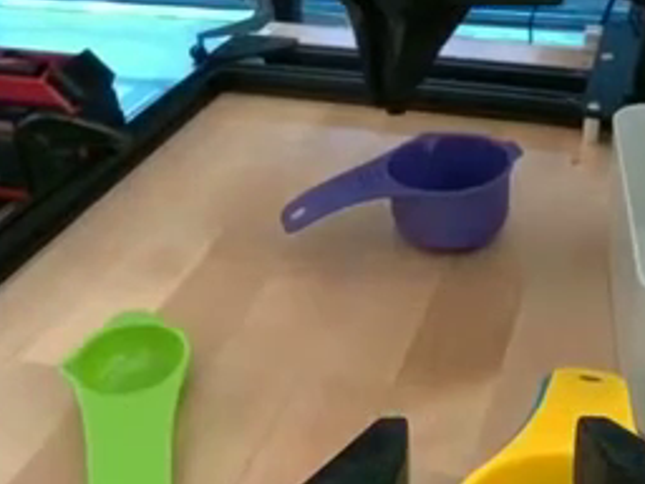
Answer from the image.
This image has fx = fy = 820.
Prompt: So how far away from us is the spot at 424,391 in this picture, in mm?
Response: The depth is 384 mm.

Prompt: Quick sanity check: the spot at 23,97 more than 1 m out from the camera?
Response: yes

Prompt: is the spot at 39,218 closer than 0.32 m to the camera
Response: no

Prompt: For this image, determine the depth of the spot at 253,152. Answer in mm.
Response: Somewhere near 617 mm.

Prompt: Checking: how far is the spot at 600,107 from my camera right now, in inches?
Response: It's about 23.3 in away.

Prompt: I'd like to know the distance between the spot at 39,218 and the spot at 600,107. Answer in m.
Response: Looks like 0.393 m.

